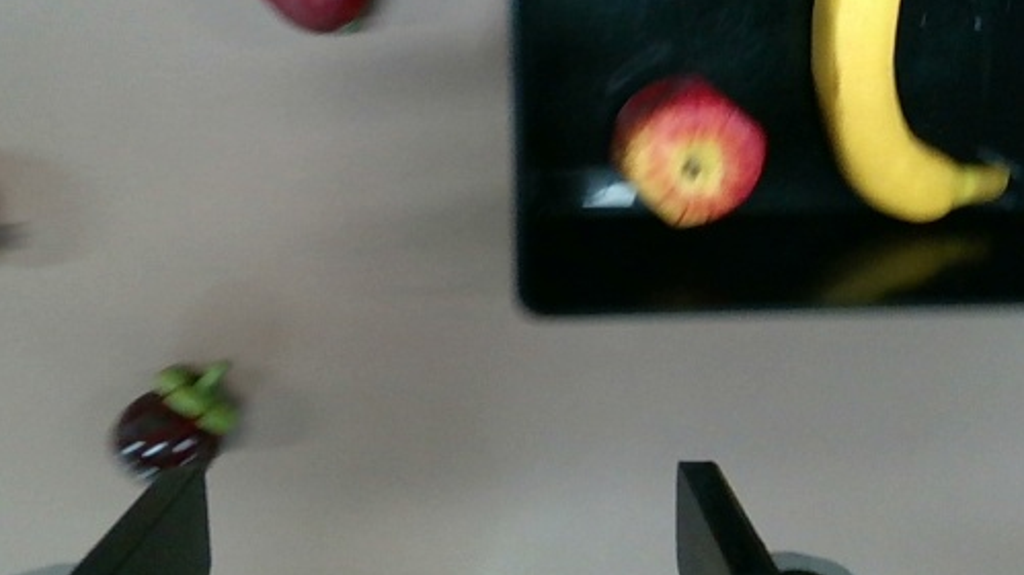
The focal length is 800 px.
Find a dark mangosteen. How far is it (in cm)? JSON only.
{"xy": [171, 426], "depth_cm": 45.3}
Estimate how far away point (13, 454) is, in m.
0.522
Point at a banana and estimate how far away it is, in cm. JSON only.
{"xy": [869, 52], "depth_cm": 38.5}
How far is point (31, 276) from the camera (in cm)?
47.3
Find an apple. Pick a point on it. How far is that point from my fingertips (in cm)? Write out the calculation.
Where the fingertips would meet: pixel (446, 482), depth: about 16.4 cm
Apple: pixel (690, 148), depth: about 37.6 cm
Ahead = object depth - fingertip depth = 37.6 - 16.4 = 21.2 cm
Right of the fingertips: about 10.2 cm
Down from the fingertips: about -7.8 cm
Distance = sqrt(ahead^2 + right^2 + down^2) = sqrt(21.2^2 + 10.2^2 + (-7.8)^2) = 24.8 cm
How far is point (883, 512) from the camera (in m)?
0.531
